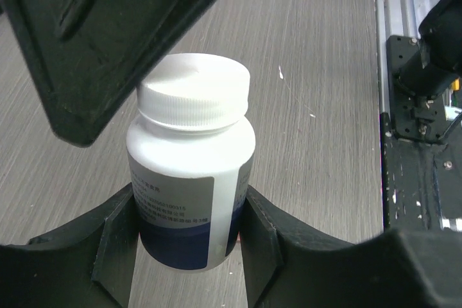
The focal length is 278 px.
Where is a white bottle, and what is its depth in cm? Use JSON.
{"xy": [189, 186], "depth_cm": 9.4}
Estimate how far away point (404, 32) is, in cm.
48.0
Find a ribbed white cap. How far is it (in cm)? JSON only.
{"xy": [194, 87], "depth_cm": 8.5}
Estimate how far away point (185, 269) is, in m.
0.126
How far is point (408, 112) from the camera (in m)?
0.398
